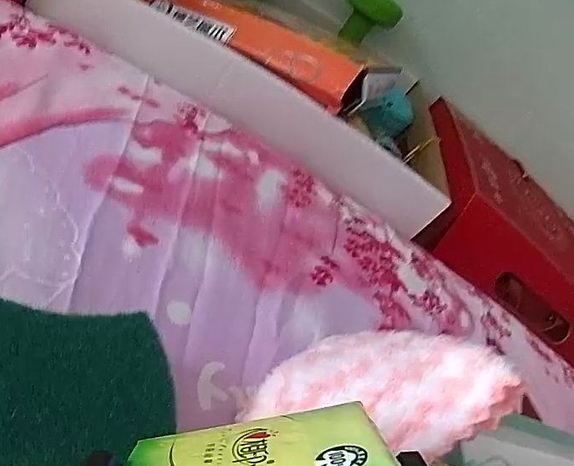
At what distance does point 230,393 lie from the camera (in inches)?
9.16

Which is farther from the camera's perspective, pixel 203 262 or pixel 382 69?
pixel 382 69

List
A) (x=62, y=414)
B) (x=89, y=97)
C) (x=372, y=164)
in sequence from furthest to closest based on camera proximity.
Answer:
(x=372, y=164)
(x=89, y=97)
(x=62, y=414)

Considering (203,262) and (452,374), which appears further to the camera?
(203,262)

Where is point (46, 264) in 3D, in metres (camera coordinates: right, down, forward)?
(-0.108, 0.011, 0.216)

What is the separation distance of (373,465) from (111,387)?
0.352 ft

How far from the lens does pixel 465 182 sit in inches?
20.91

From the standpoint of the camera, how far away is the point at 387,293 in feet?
1.192

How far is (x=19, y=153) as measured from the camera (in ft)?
0.820

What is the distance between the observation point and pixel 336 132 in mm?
418

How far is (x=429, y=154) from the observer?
54.2cm

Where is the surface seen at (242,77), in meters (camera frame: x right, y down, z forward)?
(-0.033, -0.124, 0.397)

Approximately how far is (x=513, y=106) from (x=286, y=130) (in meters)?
0.446

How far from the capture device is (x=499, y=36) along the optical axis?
640 millimetres

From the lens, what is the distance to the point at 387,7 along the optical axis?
58.9cm

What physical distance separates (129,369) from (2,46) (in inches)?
10.14

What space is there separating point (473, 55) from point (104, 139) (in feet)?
1.820

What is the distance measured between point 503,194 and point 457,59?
221mm

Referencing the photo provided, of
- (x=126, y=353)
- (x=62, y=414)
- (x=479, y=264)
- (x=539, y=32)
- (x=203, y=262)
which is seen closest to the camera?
(x=62, y=414)

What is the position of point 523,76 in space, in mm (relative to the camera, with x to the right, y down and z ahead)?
(336, -235, 667)

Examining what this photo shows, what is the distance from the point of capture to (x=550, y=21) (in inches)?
24.04

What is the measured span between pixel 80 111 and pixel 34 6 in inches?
6.17

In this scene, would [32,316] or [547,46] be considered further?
[547,46]
